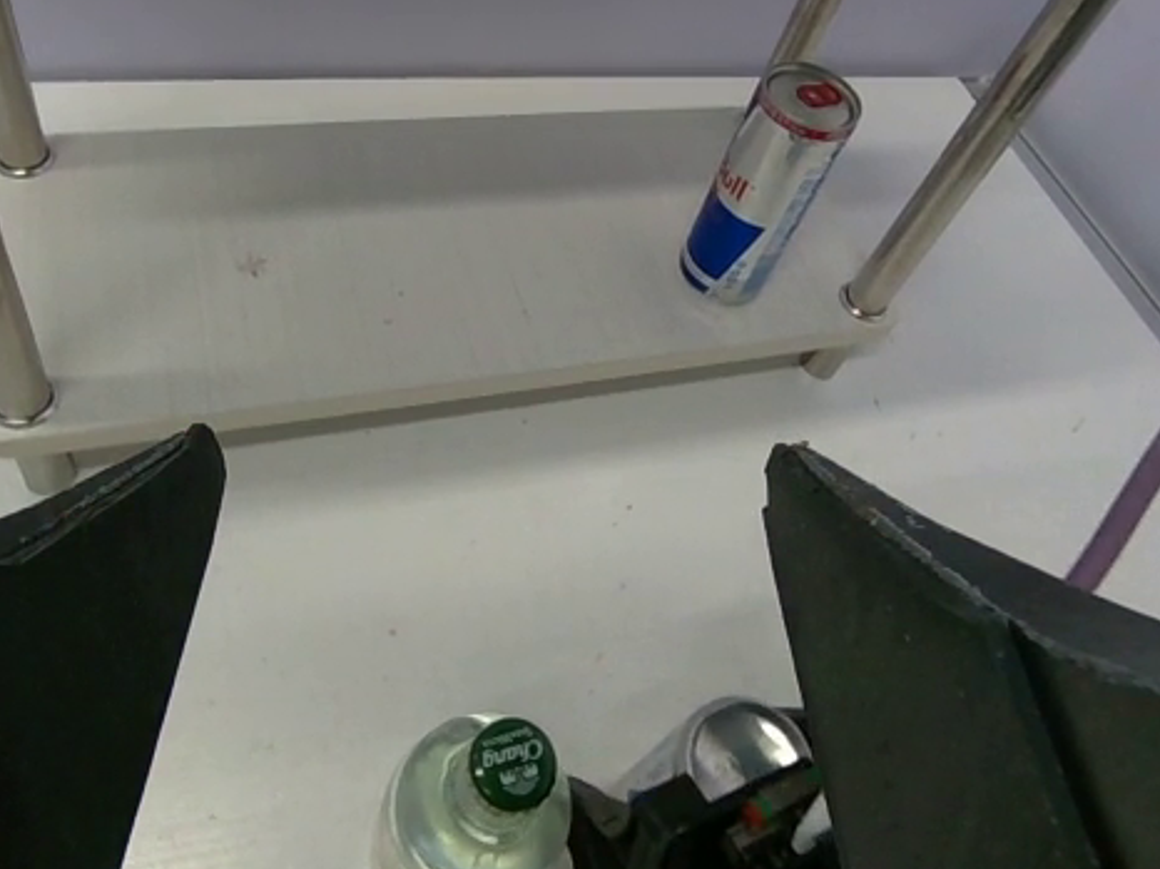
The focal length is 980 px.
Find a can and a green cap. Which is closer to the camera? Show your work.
Can: pixel (807, 113), depth: about 47.2 cm
Green cap: pixel (514, 763), depth: about 30.2 cm
Depths: 30.2 < 47.2
Closer: green cap
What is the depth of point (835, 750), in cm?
11.6
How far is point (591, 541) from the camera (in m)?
0.529
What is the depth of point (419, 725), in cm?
45.3
